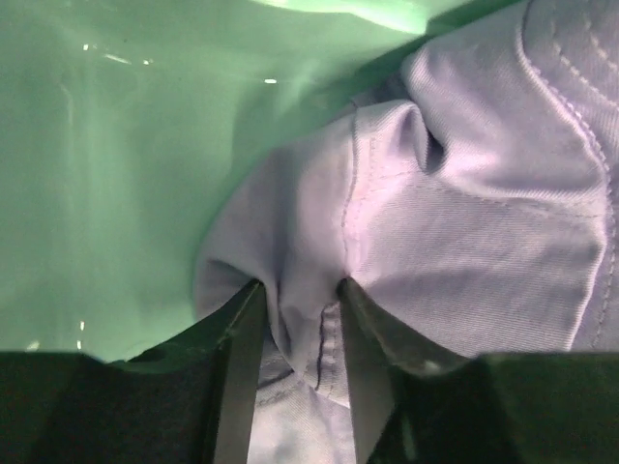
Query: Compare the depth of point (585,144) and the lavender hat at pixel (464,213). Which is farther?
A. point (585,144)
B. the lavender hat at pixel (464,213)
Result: B
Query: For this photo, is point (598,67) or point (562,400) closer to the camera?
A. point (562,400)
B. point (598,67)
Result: A
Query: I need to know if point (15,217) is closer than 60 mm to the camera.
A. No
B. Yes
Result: A
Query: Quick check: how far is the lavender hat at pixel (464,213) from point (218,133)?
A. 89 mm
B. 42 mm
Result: A
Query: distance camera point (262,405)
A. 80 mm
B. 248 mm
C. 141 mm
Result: C
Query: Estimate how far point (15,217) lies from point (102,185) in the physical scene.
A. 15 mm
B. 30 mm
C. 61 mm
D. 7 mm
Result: B
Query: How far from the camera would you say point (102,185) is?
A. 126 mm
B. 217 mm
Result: A
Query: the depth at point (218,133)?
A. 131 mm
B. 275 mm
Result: A
